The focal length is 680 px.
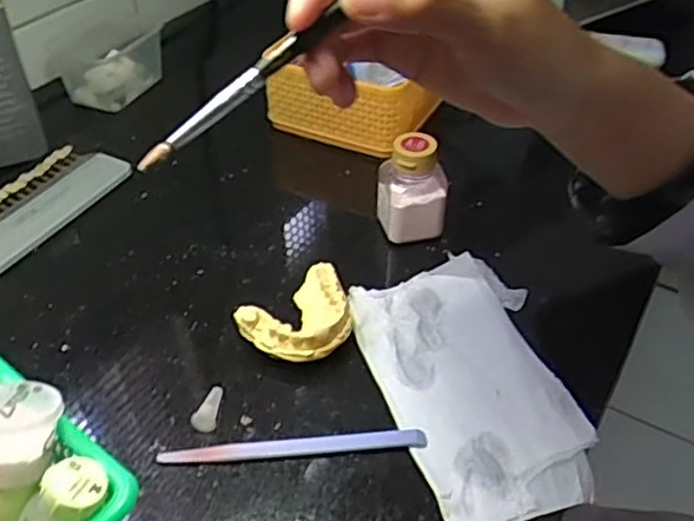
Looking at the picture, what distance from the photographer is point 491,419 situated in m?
0.373

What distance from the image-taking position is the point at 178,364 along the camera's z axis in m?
0.401

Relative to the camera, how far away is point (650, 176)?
35.3cm

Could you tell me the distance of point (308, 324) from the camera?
1.351 ft

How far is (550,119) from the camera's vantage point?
11.58 inches

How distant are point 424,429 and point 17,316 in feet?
0.868

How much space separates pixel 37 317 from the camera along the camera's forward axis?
431 mm

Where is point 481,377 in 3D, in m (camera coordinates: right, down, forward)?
(0.078, 0.068, 0.395)

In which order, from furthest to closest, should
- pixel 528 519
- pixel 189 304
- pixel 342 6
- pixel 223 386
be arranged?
pixel 189 304 > pixel 223 386 > pixel 528 519 > pixel 342 6

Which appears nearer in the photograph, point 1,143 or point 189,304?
point 189,304

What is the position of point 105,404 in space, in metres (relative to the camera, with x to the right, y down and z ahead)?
(-0.137, 0.082, 0.387)

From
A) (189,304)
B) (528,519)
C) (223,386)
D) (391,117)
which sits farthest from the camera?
(391,117)

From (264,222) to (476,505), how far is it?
260 millimetres

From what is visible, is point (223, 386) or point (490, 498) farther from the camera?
point (223, 386)

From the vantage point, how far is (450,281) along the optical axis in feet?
1.469

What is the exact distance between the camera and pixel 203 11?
0.859 metres

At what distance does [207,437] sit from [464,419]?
0.140 m

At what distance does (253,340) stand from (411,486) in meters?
0.122

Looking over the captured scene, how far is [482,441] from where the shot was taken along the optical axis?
0.362m

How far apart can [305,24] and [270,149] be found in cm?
32.8

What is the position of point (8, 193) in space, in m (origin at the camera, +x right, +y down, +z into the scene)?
(-0.258, -0.051, 0.520)

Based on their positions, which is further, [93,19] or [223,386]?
[93,19]

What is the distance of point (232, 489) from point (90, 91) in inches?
18.50
